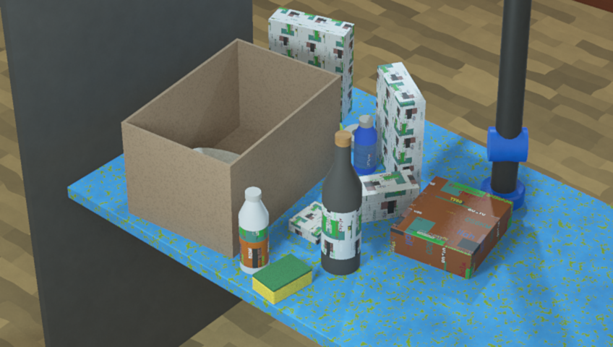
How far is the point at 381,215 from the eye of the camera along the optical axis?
118.54 inches

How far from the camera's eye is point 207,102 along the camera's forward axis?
313.3cm

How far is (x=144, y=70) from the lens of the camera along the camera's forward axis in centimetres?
333.0

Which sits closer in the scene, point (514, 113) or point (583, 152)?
point (514, 113)

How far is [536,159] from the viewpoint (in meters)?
4.54

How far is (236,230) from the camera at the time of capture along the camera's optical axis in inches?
113.76

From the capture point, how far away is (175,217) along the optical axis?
2956 millimetres

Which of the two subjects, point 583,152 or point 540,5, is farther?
point 540,5

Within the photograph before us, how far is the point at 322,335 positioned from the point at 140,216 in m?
0.50

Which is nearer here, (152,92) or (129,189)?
(129,189)

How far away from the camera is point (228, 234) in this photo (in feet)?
9.48

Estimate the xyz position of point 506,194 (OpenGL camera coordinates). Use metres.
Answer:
(0.402, -0.043, -3.029)

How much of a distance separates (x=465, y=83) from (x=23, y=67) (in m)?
2.15

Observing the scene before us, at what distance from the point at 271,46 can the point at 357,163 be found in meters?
0.34

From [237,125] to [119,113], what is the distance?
26.9 cm

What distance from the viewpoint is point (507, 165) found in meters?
2.99

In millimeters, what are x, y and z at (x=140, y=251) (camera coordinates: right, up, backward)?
(-395, -185, -3580)

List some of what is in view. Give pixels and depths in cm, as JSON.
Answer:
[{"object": "bottle", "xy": [341, 212], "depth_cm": 278.7}, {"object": "sponge", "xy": [282, 278], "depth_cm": 281.3}]
